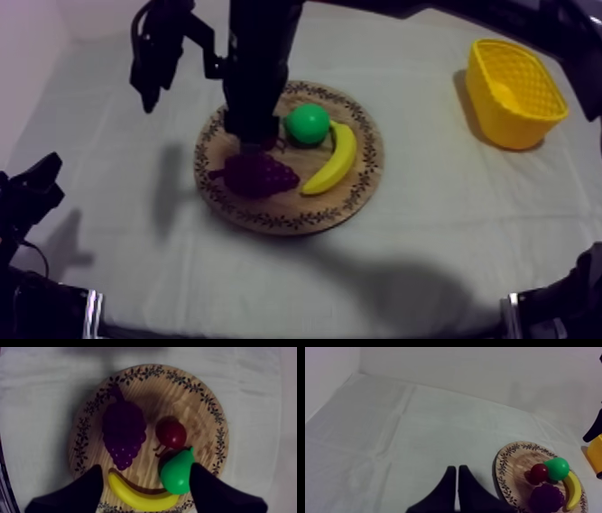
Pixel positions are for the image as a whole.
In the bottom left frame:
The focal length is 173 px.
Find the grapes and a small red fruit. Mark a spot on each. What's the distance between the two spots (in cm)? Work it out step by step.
Grapes: at (123, 433), depth ~ 23.0 cm
Small red fruit: at (171, 432), depth ~ 25.9 cm
Difference across the image ~ 6.8 cm
Depth difference = 25.9 - 23.0 = 2.9 cm
Straight-line distance = sqrt(difference across the image**2 + depth difference**2) = sqrt(6.8**2 + 2.9**2) = 7.4 cm
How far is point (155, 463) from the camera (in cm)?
29.9
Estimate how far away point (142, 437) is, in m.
0.24
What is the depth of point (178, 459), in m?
0.28
